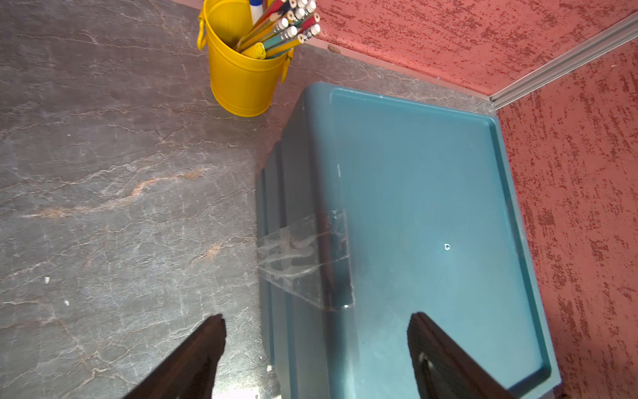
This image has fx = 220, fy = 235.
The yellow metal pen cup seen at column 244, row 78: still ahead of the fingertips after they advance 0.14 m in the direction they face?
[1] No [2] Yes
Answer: 2
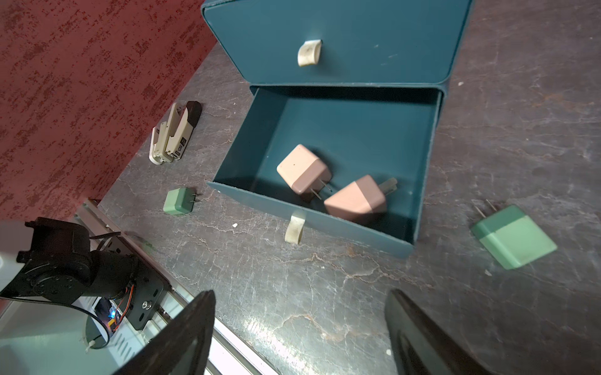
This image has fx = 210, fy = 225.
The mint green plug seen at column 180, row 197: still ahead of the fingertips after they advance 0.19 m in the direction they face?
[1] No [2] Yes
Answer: 2
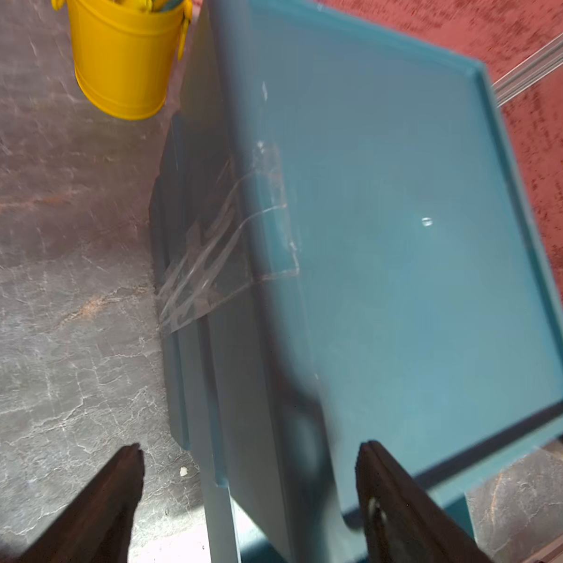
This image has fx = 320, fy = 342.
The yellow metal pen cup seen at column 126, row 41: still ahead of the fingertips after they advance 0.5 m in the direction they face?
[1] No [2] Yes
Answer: 1
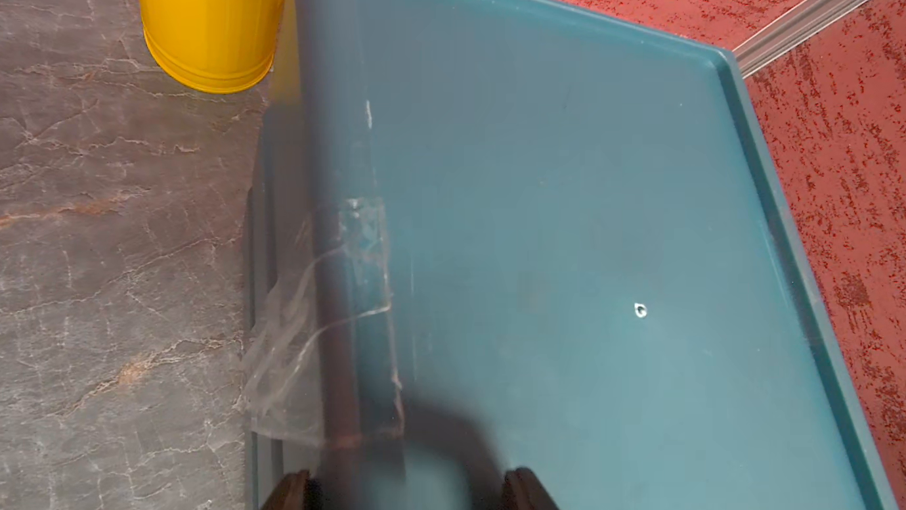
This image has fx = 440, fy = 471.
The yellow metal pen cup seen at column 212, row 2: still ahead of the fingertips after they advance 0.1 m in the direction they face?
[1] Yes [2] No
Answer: 1
